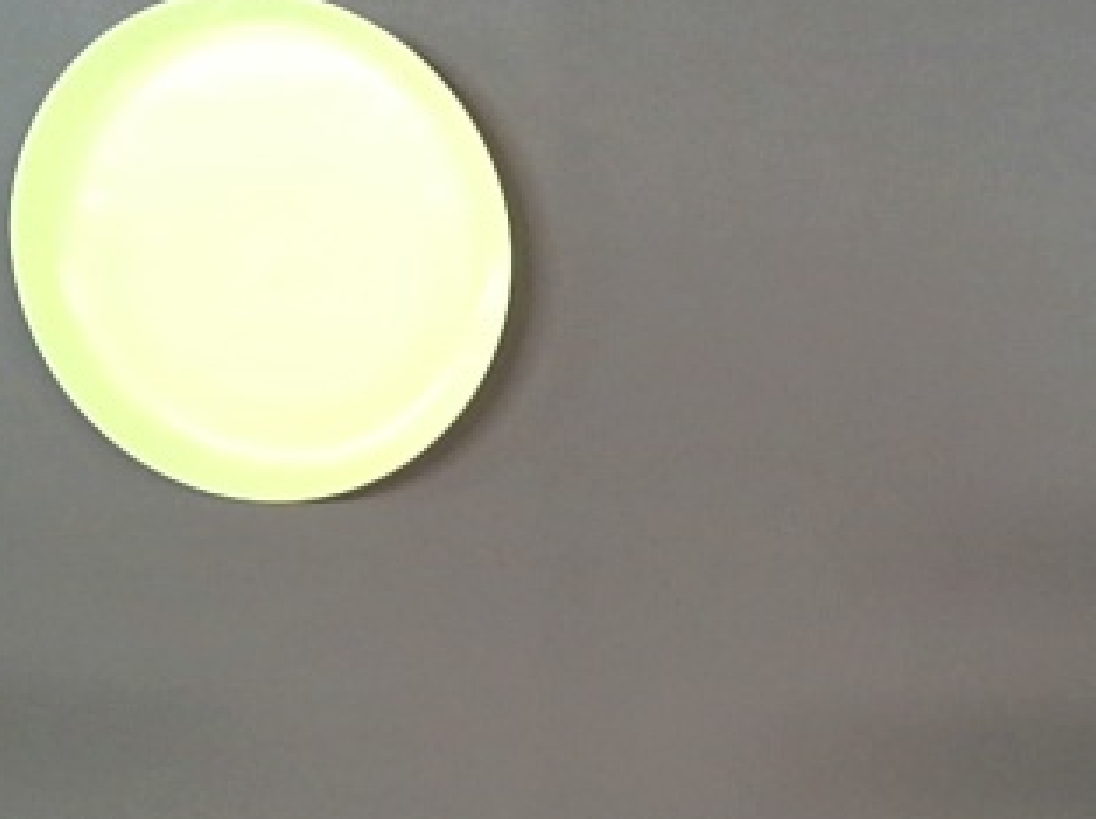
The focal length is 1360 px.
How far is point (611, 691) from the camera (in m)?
0.550
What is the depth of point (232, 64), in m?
0.494
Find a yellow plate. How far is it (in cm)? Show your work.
Position in the image: (260, 236)
Edges: (12, 245), (509, 245)
Size in pixels = 509 - 12 = 497 px
Actual size ≈ 18.6 cm
Depth = focal length · actual size / size in pixels = 1360 · 18.6 / 497 = 50.9 cm
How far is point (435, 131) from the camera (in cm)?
49.7
